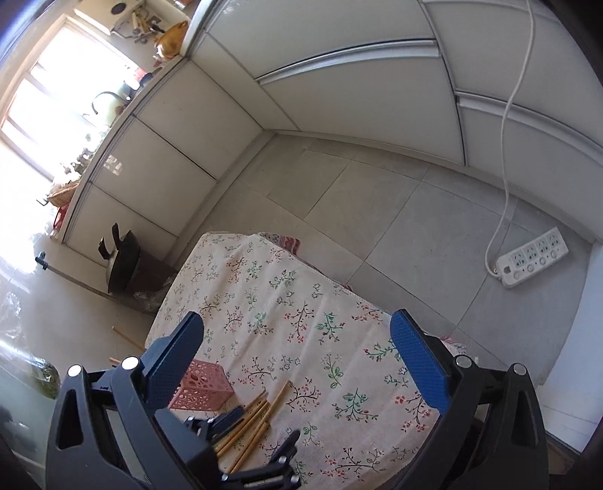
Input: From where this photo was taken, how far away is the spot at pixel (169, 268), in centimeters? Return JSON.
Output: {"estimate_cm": 112.9}
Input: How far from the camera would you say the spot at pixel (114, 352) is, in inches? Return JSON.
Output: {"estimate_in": 25.9}
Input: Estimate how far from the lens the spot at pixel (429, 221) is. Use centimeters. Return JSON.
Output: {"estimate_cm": 53.8}
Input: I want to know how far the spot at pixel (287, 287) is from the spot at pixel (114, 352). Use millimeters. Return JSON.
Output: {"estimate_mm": 873}
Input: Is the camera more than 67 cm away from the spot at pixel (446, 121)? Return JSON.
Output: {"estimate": false}
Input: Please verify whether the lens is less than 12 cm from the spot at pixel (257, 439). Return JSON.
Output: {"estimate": false}
